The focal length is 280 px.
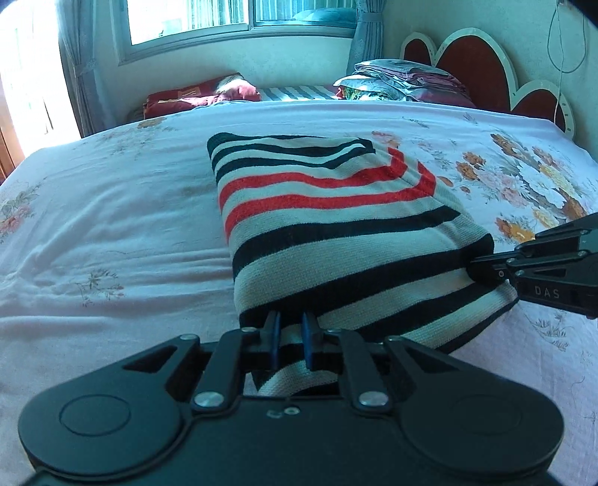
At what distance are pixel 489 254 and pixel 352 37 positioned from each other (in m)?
2.07

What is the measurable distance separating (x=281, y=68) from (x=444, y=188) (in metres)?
1.79

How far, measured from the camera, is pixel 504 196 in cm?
31.8

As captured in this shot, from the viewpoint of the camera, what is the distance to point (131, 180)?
12.05 inches

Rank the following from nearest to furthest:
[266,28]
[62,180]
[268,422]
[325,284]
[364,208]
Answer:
[268,422] → [325,284] → [364,208] → [62,180] → [266,28]

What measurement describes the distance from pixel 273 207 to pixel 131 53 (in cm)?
186.9

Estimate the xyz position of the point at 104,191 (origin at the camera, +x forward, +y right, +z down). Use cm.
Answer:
(28.9, -23.9, -7.9)

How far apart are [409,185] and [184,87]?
1701 millimetres

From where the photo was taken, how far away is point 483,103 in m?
1.14

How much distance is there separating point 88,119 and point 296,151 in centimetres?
172.5

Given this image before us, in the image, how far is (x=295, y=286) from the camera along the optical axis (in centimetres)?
14.9

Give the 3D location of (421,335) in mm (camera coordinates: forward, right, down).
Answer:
(143, 74, 47)

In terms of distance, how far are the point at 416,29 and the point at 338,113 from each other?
6.129 ft

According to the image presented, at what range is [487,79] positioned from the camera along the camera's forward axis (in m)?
1.04

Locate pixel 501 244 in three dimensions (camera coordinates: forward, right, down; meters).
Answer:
(0.251, 0.238, -0.010)

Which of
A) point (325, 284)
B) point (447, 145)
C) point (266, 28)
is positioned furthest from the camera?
point (266, 28)

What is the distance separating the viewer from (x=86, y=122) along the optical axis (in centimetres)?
123.5

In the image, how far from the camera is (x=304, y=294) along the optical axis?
14.7 cm

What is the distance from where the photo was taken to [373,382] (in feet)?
0.22

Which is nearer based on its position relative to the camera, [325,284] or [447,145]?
[325,284]

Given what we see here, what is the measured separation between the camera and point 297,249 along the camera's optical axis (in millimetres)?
166

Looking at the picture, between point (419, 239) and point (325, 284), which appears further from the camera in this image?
point (419, 239)

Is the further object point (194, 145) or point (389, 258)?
point (194, 145)
